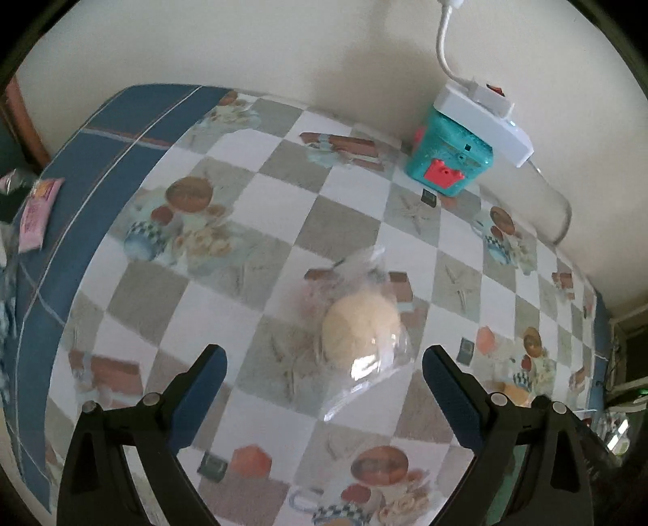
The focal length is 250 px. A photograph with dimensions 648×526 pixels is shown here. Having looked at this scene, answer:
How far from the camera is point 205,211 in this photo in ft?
0.656

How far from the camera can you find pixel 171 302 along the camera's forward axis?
170mm

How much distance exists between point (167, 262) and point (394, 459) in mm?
250

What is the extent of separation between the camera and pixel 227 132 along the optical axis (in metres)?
0.237

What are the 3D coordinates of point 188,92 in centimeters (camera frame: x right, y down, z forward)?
(-20.5, -28.4, 25.8)

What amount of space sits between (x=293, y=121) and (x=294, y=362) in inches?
10.53

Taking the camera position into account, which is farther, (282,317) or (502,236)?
(502,236)

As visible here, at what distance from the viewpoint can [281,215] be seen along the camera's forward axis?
8.39 inches

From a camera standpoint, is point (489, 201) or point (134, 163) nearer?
point (134, 163)

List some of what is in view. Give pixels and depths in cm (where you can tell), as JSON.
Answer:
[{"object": "bagged bun", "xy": [361, 328], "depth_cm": 15.2}, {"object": "pink packet", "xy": [39, 215]}]

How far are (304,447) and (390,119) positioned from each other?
36.2cm

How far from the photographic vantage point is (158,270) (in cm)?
17.5

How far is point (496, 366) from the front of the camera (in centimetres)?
20.5

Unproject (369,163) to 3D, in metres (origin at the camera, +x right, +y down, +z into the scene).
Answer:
(0.053, -0.130, 0.259)

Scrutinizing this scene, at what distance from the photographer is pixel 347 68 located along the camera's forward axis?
21.8 cm

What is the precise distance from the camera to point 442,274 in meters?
0.227

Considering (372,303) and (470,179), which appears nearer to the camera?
(372,303)

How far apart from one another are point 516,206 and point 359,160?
0.876 ft
